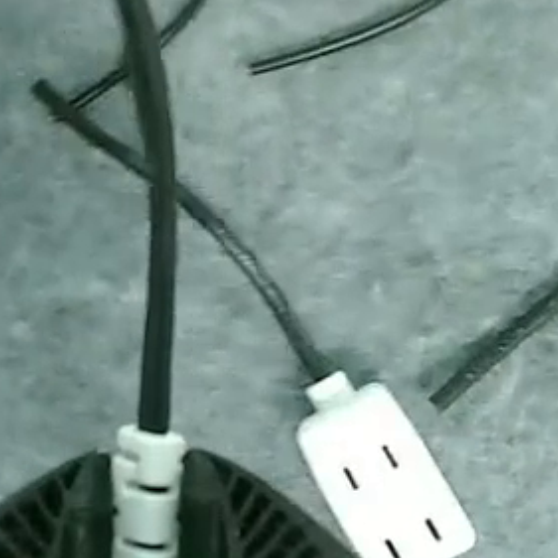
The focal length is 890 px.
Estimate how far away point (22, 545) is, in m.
0.108
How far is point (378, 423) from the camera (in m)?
0.235
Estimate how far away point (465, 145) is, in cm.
24.7
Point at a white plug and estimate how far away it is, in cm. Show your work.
Pixel: (398, 511)
Endpoints: (329, 503), (425, 447)
Size in pixels = sqrt((425 - 329)^2 + (503 - 447)^2) = 111 px
True size: about 2.9 cm
Depth = focal length * true size / size in pixels = 890 * 2.9 / 111 = 23.3 cm
